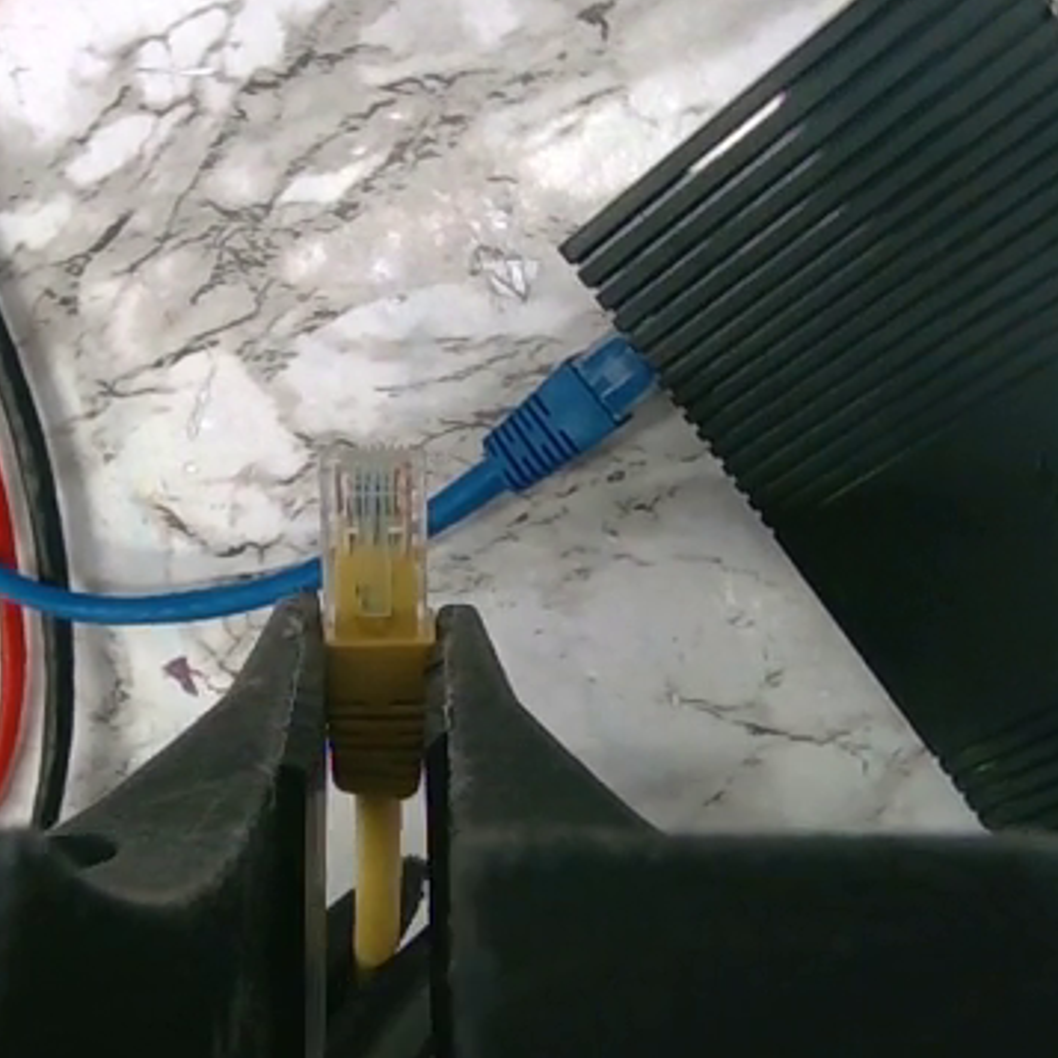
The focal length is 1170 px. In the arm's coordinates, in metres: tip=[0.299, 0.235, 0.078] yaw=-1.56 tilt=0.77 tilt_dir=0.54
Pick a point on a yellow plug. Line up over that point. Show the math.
Yellow plug: at (380, 629)
Going straight down, the gripper lands at: (571, 521)
Error right in the picture ≈ 0.007 m (as if seen from straight overhead; perspective puts the point's pixel left of the landing spot)
Error up in the picture ≈ 0.007 m (as if seen from straight overhead; perspective puts the point's pixel below the landing spot)
Picture right, in the arm's axes = (cos(yaw), sin(yaw)) = (cos(-1.56), sin(-1.56)) = (0.011, -1.000)
Picture up, in the arm's axes = (-sin(yaw), cos(yaw)) = (1.000, 0.011)
Move = error right · picture right + error up · picture up = 0.007 · (0.011, -1.000) + 0.007 · (1.000, 0.011) = (0.007, -0.007) m
Goal = tip + move = (0.299, 0.235) + (0.007, -0.007) = (0.306, 0.228) m
Distance to move = √(0.007² + (-0.007)²) = 0.010 m
Lined up already (within 0.02 m)? 0.010 < 0.02, so yes
